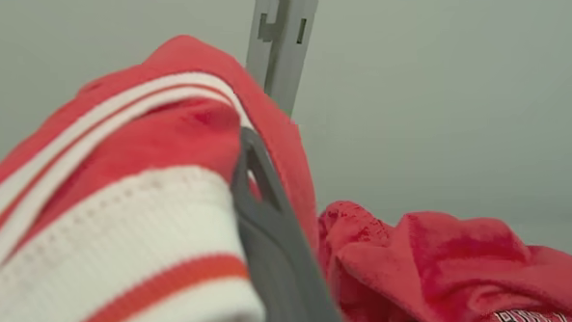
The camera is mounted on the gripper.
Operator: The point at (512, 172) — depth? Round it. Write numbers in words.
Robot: eighty-nine centimetres
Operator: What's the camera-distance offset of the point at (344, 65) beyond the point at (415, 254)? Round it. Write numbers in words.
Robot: thirty-seven centimetres
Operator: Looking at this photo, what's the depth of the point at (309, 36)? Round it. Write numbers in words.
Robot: sixty-seven centimetres
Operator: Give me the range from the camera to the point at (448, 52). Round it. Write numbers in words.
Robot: seventy-four centimetres
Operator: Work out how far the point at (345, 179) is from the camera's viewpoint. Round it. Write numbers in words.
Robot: eighty-one centimetres
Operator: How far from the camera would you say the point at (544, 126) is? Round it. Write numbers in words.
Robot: eighty-six centimetres
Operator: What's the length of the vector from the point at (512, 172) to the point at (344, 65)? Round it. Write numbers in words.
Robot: thirty-nine centimetres
